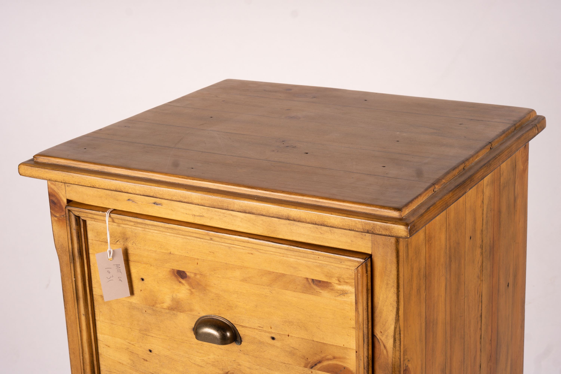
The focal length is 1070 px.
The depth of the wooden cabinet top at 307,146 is 1.70 m.
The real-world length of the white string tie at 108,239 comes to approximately 0.08 m.
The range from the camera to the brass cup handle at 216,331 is 1.65 m.
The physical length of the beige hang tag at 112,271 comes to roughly 0.14 m.
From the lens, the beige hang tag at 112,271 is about 1.72 m away.
